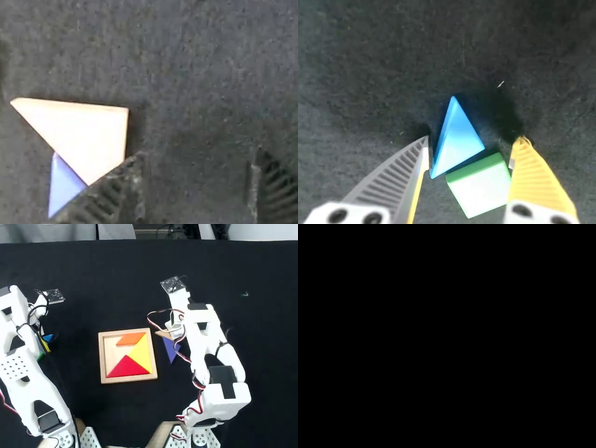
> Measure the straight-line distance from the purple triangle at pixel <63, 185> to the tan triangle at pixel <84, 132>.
roughly 0.8 in
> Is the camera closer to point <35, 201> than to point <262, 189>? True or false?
false
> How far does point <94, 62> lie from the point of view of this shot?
roughly 5.0 in
